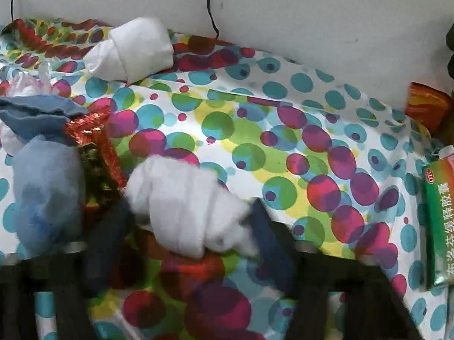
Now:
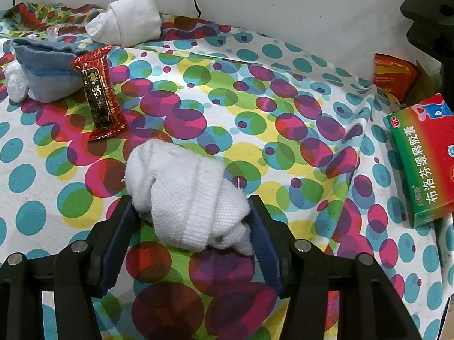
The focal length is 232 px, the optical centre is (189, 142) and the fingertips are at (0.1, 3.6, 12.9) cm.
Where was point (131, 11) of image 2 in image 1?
[135, 41]
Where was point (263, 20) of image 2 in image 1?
[291, 42]
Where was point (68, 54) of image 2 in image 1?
[59, 117]
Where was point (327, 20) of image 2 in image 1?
[362, 45]
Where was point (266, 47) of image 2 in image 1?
[295, 77]
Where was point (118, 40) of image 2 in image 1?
[123, 75]
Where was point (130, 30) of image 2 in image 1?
[136, 64]
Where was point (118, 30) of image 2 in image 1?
[121, 65]
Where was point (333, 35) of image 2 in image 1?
[367, 60]
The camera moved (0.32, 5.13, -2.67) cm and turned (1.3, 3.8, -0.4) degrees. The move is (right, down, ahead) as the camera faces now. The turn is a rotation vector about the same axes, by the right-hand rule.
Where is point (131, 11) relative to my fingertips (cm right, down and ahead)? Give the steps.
Match in image 1: (135, 41)
Lens distortion: too large to triangulate
Depth by eye ≈ 19.9 cm
Right of the camera ≈ -5.9 cm
Down from the camera ≈ -13.1 cm
From the fingertips = (right, down, depth) - fingertips = (-5.9, -13.1, 19.9) - (0.1, 3.6, 12.9) = (-6.0, -16.7, 7.0) cm
Between the fingers? no
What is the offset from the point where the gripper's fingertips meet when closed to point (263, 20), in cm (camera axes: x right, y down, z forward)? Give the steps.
Match in image 1: (291, 42)
Lens distortion: too large to triangulate
Depth by eye ≈ 24.4 cm
Right of the camera ≈ 9.0 cm
Down from the camera ≈ -14.9 cm
From the fingertips = (right, down, depth) - fingertips = (9.0, -14.9, 24.4) - (0.1, 3.6, 12.9) = (8.9, -18.5, 11.5) cm
Between the fingers? no
